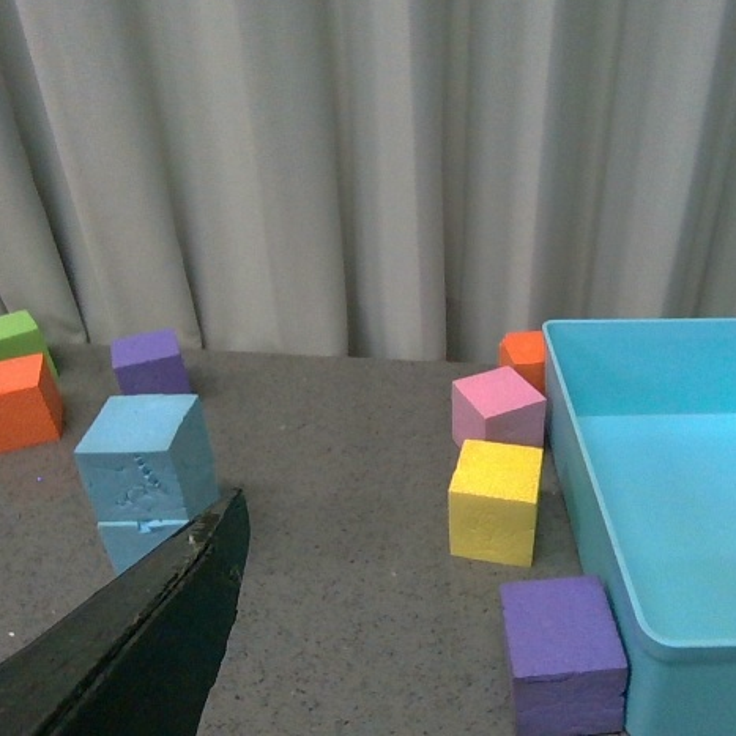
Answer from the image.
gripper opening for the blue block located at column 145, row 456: 86 millimetres.
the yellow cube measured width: 58 millimetres.
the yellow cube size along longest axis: 83 millimetres.
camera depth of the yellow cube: 428 millimetres.
